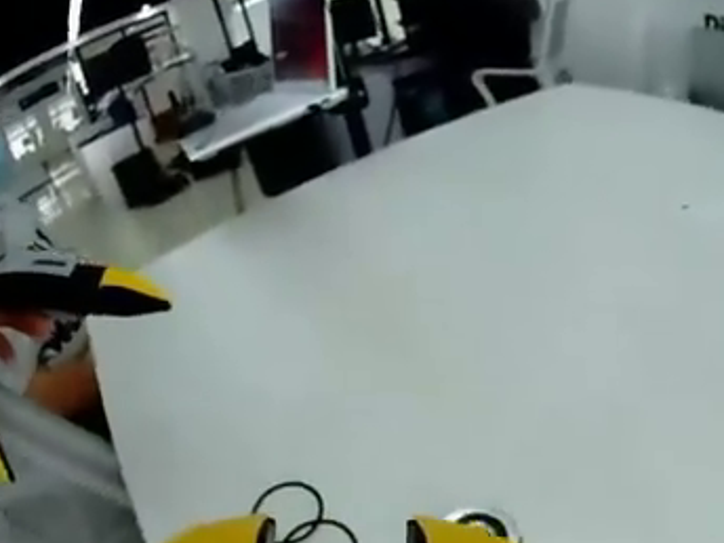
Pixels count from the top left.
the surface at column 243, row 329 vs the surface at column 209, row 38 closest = surface at column 243, row 329
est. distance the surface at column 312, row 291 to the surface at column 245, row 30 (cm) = 529.9
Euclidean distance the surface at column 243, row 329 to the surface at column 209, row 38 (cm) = 547.5
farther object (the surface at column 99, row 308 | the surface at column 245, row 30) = surface at column 245, row 30
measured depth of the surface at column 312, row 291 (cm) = 41.2
